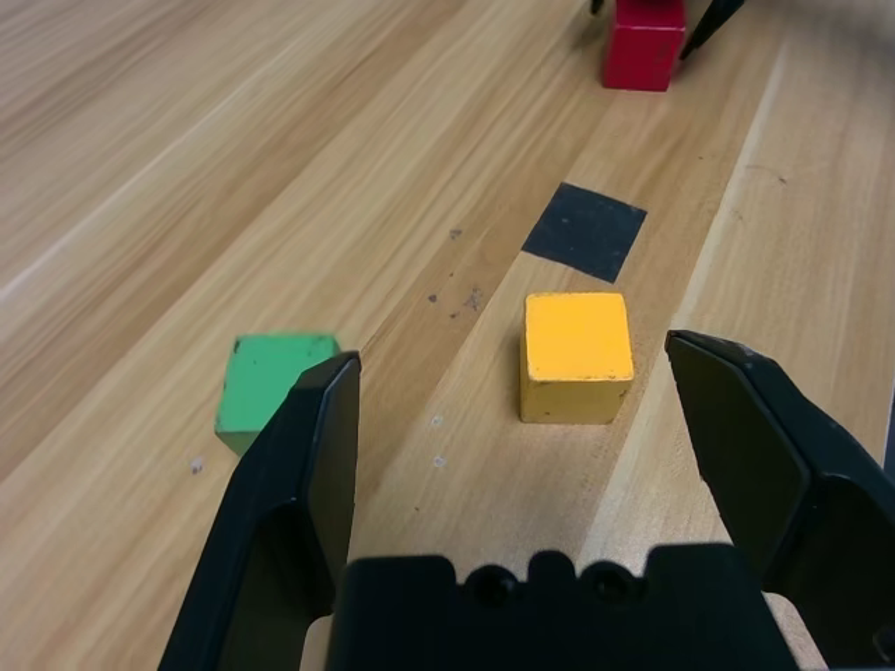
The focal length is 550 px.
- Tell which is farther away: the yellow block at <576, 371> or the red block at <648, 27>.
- The red block sits farther back.
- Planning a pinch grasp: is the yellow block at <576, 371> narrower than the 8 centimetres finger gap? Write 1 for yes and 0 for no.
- 1
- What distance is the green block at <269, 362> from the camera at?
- It's 21.1 centimetres away.
